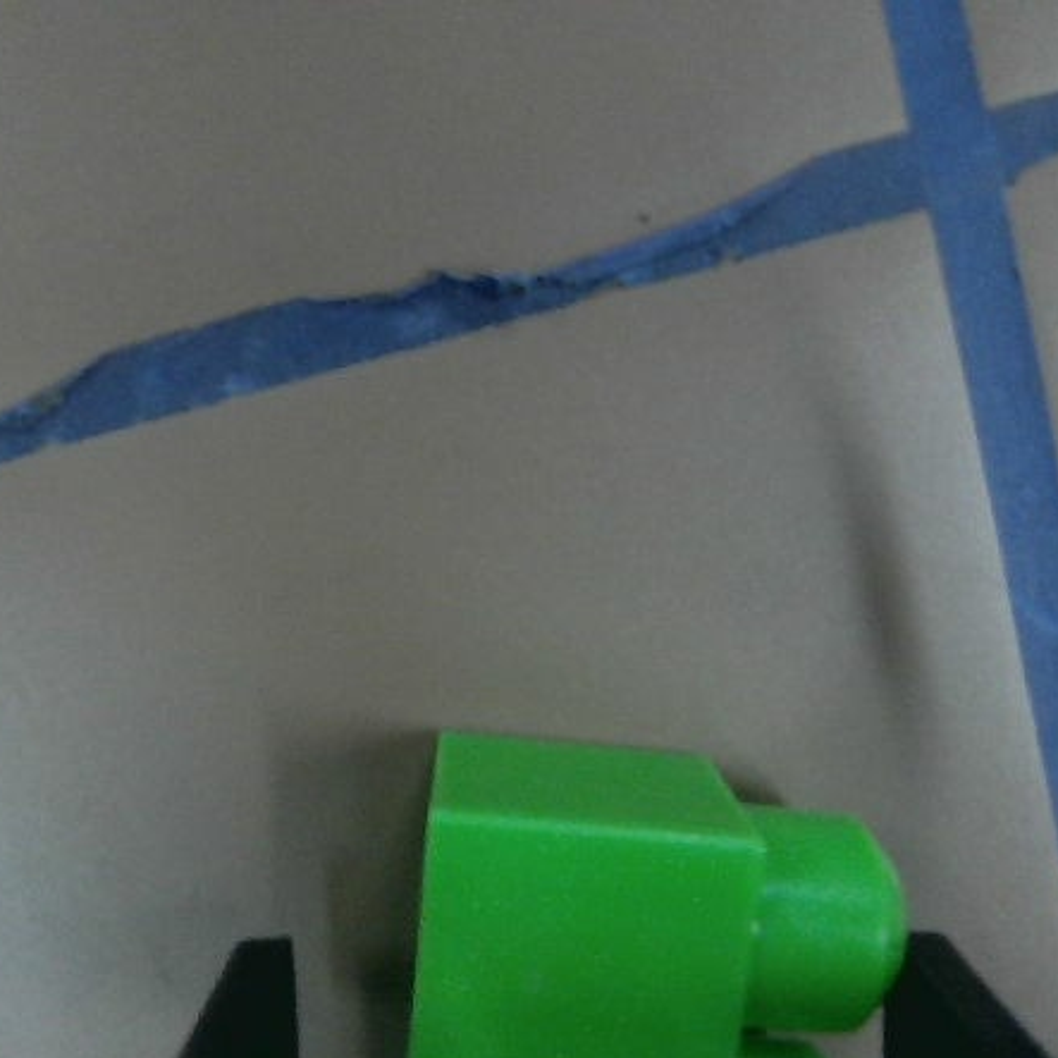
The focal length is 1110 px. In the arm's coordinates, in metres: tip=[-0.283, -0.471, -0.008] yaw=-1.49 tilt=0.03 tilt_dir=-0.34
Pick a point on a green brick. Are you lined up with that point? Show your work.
Green brick: at (571, 935)
Going straight down, the gripper lands at: (585, 973)
Gap right in the picture ~ -0.004 m
Gap up in the picture ~ 0.020 m
Picture right, in the arm's axes = (cos(yaw), sin(yaw)) = (cos(-1.49), sin(-1.49)) = (0.081, -0.997)
Picture up, in the arm's axes = (-sin(yaw), cos(yaw)) = (0.997, 0.081)
Move = gap right * picture right + gap up * picture up = -0.004 * (0.081, -0.997) + 0.020 * (0.997, 0.081) = (0.020, 0.006) m
Goal = tip + move = (-0.283, -0.471) + (0.020, 0.006) = (-0.263, -0.465) m
Length of the move = sqrt(0.020**2 + 0.006**2) = 0.021 m
Lined up (within 0.02 m)? 0.021 >= 0.02, so no
